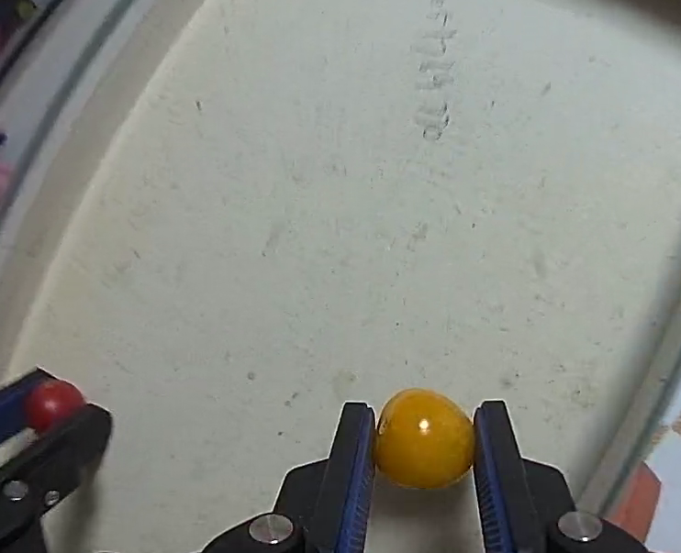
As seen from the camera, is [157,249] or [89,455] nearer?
[89,455]

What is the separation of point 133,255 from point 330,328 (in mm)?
81

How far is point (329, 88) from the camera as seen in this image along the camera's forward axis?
0.18 meters

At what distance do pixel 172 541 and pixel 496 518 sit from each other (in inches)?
4.88

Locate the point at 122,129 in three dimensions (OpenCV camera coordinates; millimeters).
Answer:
(-89, -58, 210)

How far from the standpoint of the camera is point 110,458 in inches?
6.99

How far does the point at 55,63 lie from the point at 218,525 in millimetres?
1380

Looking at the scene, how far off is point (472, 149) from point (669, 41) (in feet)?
0.24

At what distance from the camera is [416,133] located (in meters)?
0.16

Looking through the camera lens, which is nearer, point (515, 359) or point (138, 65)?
point (515, 359)

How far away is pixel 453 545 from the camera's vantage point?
135mm

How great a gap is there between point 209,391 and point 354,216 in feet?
0.23

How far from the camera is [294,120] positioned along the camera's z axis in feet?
0.59

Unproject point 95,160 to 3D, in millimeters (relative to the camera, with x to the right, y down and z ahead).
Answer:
(-99, -46, 207)

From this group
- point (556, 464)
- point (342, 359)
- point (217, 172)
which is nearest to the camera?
point (556, 464)

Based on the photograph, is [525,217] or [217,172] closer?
[525,217]

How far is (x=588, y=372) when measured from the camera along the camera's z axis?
0.13 metres

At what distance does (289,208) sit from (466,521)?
0.340 feet

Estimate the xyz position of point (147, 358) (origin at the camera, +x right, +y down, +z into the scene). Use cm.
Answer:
(-6.5, 2.7, 17.9)

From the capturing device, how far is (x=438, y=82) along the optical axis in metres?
0.16

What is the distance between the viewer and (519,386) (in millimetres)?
138

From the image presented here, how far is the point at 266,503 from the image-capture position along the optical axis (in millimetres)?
154

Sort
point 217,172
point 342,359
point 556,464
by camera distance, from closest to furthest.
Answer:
point 556,464, point 342,359, point 217,172
